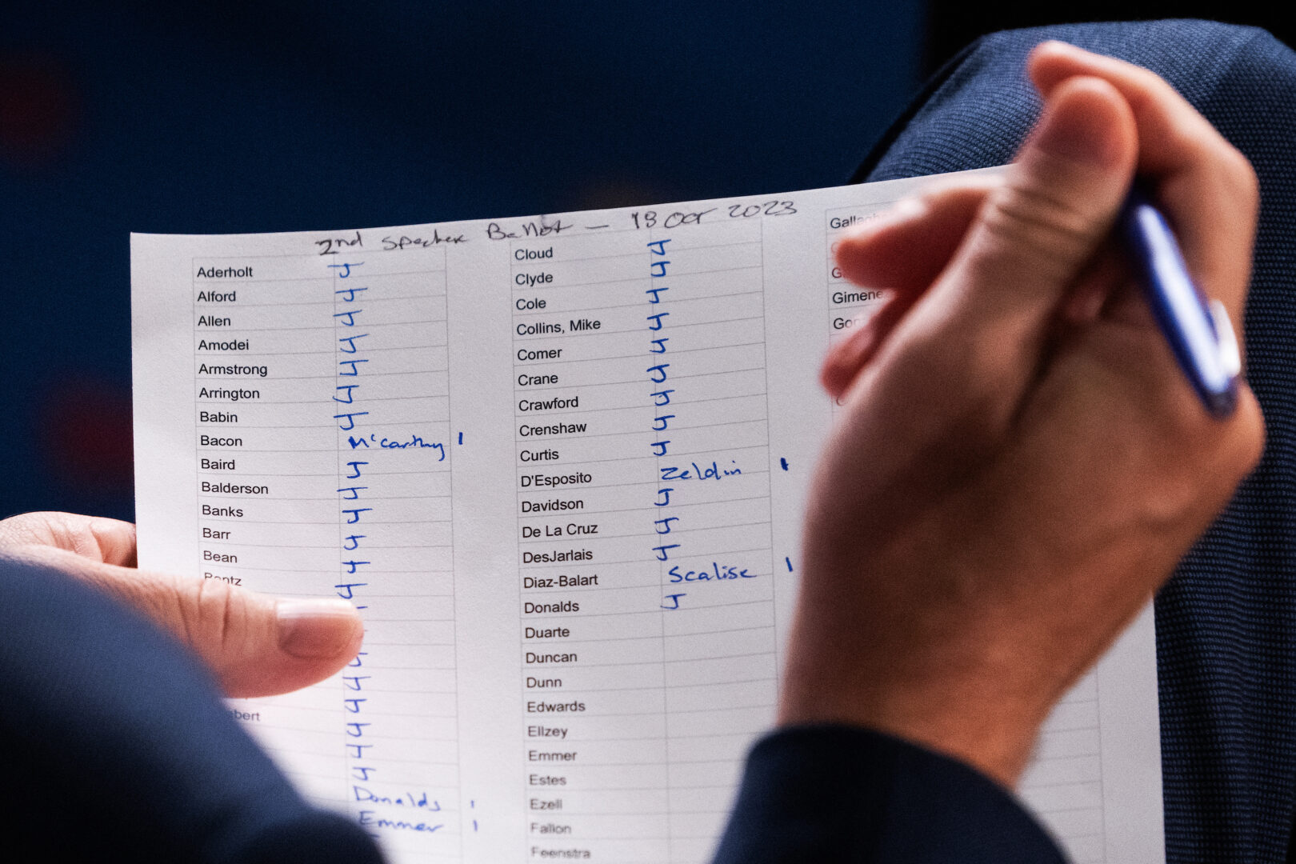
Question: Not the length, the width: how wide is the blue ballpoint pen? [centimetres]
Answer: 1.1 cm

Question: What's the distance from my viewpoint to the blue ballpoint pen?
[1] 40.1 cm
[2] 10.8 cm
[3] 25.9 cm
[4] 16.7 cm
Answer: 3

